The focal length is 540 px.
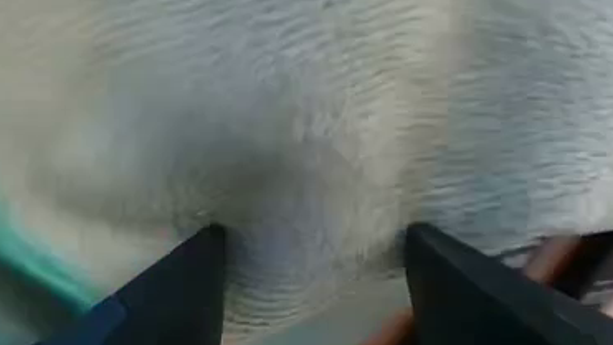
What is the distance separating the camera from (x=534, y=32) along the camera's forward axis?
0.389 ft

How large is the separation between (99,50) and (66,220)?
44 mm

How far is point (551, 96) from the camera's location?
0.12m

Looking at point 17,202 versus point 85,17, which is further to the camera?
point 17,202

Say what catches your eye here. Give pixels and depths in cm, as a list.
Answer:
- pale sage towel [304,246]: 11.9 cm

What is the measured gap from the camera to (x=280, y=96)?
0.11 m

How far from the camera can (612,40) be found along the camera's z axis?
12.4 centimetres

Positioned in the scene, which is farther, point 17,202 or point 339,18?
point 17,202

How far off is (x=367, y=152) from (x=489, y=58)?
0.03 m

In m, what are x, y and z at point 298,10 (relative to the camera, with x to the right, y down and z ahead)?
(-0.002, -0.032, 0.107)

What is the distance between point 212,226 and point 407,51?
0.05 m

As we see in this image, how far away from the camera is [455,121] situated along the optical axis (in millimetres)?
120

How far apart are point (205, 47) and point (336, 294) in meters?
0.06

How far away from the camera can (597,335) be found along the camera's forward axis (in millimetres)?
66

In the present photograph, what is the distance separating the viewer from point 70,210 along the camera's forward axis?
0.13 m

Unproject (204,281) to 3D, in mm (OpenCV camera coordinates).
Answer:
(-16, 17, 83)

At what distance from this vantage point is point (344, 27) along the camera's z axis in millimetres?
110
